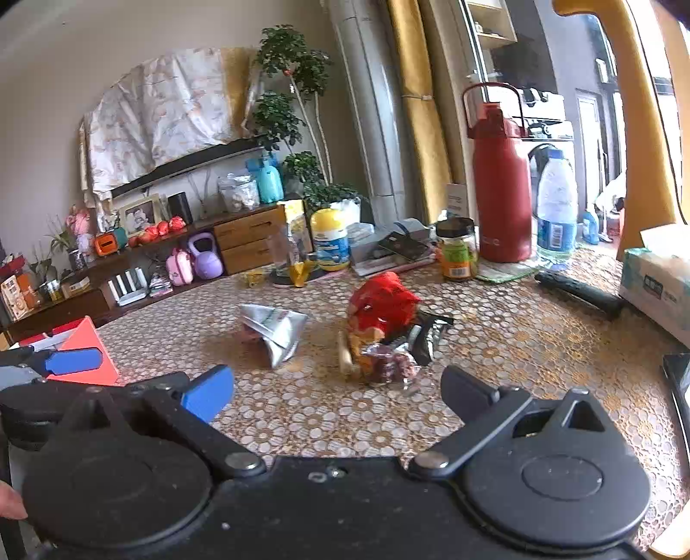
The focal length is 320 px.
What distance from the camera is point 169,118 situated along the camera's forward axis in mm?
1430

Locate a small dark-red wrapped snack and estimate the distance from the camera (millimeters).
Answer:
(388, 366), 289 millimeters

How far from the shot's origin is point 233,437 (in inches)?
10.47

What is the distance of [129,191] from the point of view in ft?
5.288

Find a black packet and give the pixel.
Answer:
(431, 334)

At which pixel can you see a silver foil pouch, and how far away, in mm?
[276,329], 349 mm

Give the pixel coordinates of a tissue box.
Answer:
[655,284]

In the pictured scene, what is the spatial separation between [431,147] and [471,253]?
123.1cm

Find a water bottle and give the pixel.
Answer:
(556, 206)

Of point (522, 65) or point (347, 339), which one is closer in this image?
point (347, 339)

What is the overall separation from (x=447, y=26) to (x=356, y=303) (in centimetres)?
154.0

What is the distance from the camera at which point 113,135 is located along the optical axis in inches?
56.18

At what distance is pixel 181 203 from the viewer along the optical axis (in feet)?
5.604

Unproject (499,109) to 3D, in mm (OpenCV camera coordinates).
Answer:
(235, -272, 375)

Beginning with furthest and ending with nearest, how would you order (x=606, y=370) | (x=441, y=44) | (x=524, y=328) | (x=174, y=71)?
(x=174, y=71) > (x=441, y=44) > (x=524, y=328) > (x=606, y=370)

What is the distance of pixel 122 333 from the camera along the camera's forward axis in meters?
0.531

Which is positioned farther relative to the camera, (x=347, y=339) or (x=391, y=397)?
(x=347, y=339)

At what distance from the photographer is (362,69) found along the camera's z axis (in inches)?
53.09

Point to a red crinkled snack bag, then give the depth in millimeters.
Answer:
(382,301), 333 millimeters

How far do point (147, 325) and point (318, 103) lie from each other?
1.546 meters

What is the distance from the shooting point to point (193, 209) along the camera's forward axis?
1812 millimetres

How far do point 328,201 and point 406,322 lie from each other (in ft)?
4.643

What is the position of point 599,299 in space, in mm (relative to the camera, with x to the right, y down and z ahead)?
(322, 7, 303)
